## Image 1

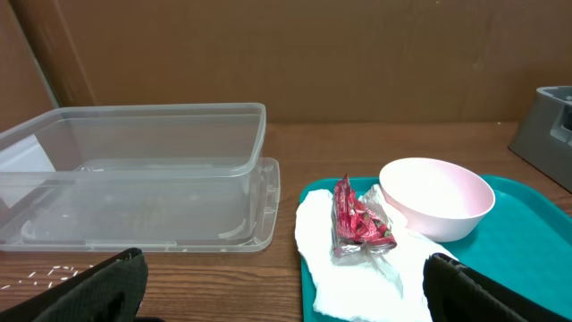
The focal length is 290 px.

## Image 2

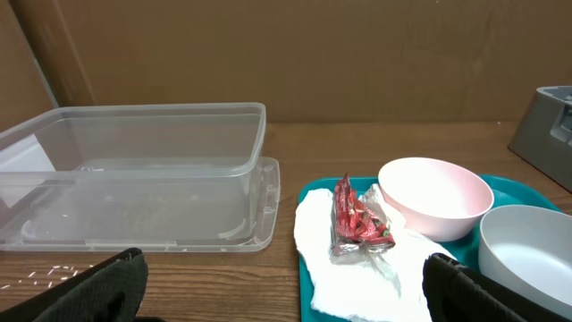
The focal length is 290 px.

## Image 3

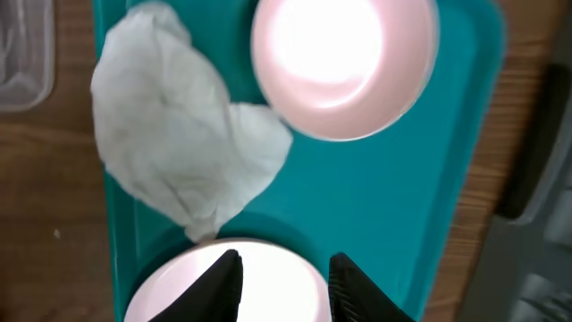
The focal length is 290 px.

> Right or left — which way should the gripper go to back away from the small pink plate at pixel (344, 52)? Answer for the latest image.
left
